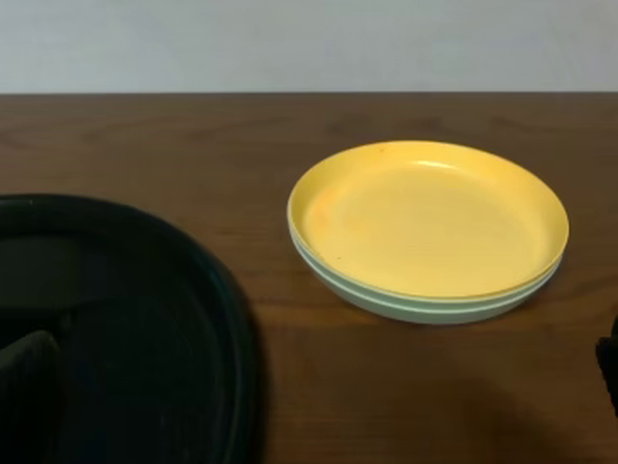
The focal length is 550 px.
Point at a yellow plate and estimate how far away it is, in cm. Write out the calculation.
Location: (427, 219)
Endpoints: (288, 210), (568, 229)
Size in pixels = sqrt((568 - 288)^2 + (229 - 210)^2) = 281 px
Real size: about 18.6 cm
Distance from the camera = focal length * real size / size in pixels = 550 * 18.6 / 281 = 36.4 cm
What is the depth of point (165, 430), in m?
0.264
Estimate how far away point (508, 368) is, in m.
0.296
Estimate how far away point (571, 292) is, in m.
0.345
